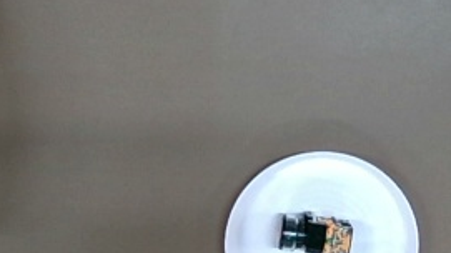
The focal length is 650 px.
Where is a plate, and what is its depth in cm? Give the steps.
Position in the image: (328, 183)
Opposite edges: (225, 245), (418, 245)
Span in the image = 418 - 225 = 193 px
Physical span: about 18.5 cm
Distance = focal length * physical span / span in the image = 650 * 18.5 / 193 = 62.3 cm
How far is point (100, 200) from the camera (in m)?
0.631
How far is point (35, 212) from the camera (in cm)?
63.5
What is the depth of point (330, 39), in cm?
59.9
